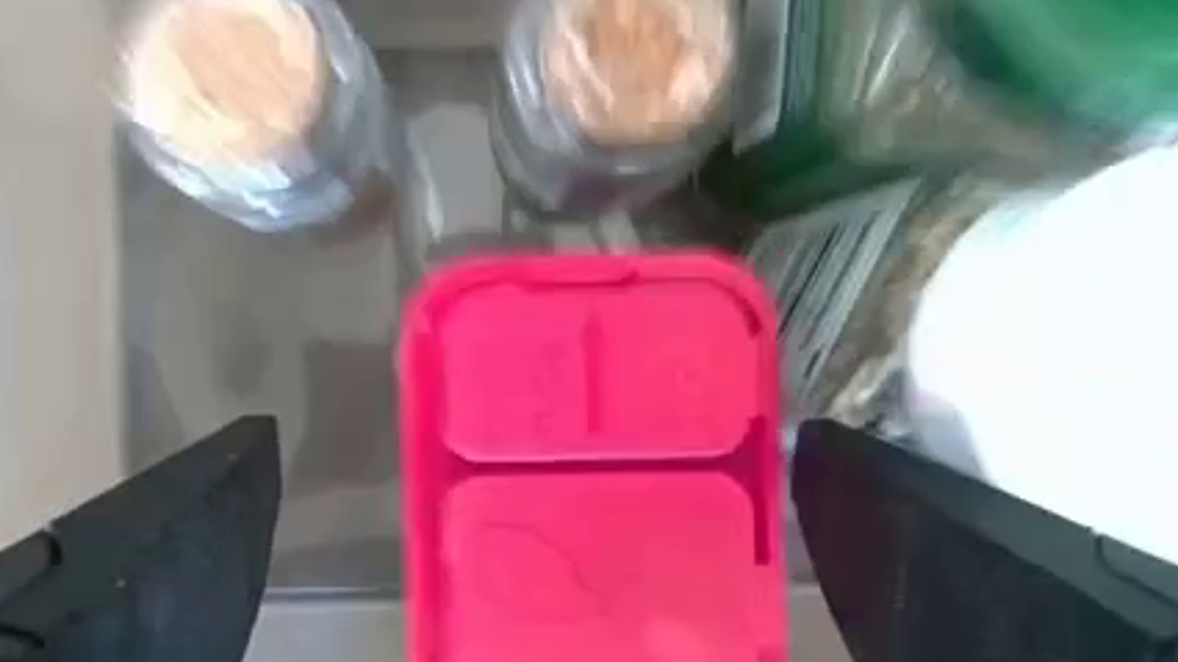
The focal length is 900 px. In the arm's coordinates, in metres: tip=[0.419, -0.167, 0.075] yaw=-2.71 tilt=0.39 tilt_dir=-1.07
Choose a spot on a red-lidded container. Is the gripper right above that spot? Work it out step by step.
Red-lidded container: at (586, 361)
Going straight down, the gripper lands at: (547, 458)
Gap right in the picture ≈ 0.003 m
Gap up in the picture ≈ 0.013 m
Picture right, in the arm's axes = (cos(yaw), sin(yaw)) = (cos(-2.71), sin(-2.71)) = (-0.908, -0.418)
Picture up, in the arm's axes = (-sin(yaw), cos(yaw)) = (0.418, -0.908)
Move = gap right × picture right + gap up × picture up = 0.003 × (-0.908, -0.418) + 0.013 × (0.418, -0.908) = (0.003, -0.013) m
Goal = tip + move = (0.419, -0.167) + (0.003, -0.013) = (0.422, -0.180) m
Distance to move = √(0.003² + (-0.013)²) = 0.013 m
Lined up (within 0.02 m)? 0.013 < 0.02, so yes
